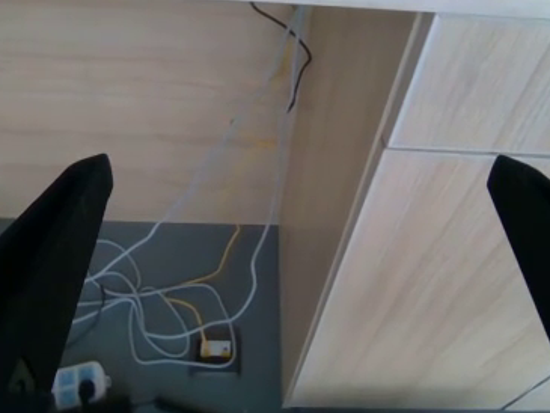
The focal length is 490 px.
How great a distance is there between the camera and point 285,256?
111.3 centimetres

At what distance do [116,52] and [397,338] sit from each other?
69.2cm

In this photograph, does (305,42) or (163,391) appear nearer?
(305,42)

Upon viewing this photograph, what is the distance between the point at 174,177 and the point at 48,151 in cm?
28.0

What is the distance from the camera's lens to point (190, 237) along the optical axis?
1302mm

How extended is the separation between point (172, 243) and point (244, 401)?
1.389 feet

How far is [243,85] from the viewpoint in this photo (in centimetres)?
97.8

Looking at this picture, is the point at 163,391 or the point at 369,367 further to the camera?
the point at 163,391

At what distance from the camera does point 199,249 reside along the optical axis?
1286 mm

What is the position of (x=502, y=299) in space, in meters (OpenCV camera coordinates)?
(0.300, 0.122, 0.675)

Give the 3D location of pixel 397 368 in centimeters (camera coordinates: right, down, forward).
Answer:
(20.8, 27.6, 87.3)

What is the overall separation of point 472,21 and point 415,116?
0.09 metres

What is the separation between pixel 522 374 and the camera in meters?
0.91

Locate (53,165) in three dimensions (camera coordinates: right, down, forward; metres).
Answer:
(-0.504, -0.094, 1.144)

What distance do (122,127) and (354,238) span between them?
683 millimetres

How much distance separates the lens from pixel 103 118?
1039 millimetres

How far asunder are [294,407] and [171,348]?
300 mm

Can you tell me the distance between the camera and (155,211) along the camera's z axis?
1286 millimetres

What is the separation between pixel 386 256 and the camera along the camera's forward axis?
58.1 cm

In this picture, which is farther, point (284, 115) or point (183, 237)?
point (183, 237)

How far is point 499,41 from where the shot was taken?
35.3cm

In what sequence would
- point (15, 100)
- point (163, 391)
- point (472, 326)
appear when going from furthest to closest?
point (163, 391), point (15, 100), point (472, 326)

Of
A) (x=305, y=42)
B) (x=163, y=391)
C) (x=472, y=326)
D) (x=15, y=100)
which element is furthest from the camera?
(x=163, y=391)
